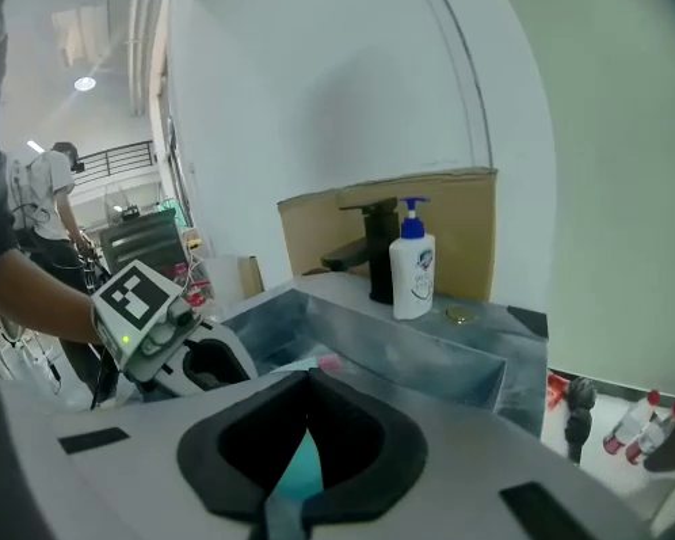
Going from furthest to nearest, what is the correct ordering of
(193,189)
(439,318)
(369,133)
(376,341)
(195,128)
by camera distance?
(193,189) → (195,128) → (369,133) → (376,341) → (439,318)

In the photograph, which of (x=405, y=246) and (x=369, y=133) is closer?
(x=405, y=246)

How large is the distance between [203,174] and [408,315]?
1572 mm

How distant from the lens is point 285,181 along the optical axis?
0.61 m

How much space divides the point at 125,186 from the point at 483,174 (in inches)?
240.11

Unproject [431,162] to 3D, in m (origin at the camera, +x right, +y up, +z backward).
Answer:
(0.167, 0.185, -0.321)

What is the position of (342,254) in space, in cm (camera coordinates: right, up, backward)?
(0.6, 2.0, -25.5)

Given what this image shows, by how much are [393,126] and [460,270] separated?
286 mm

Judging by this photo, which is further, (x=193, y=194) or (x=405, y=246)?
(x=193, y=194)

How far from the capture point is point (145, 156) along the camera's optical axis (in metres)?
3.40

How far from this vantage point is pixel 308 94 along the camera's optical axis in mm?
422

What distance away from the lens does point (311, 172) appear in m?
0.52

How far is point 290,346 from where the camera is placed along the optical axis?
0.46 metres

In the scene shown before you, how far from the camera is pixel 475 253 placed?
30.0 centimetres

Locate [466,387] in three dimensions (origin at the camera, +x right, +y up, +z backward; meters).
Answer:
(0.176, -0.155, -0.235)

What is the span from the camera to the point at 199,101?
34.66 inches

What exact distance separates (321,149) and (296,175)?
0.432 ft

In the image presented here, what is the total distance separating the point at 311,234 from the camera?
589mm

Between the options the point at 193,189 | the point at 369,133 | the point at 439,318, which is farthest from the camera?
the point at 193,189

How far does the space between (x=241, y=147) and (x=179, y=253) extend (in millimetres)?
784

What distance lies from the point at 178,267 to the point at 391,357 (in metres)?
1.20

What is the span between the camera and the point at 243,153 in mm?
732

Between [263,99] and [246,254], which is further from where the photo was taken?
[246,254]
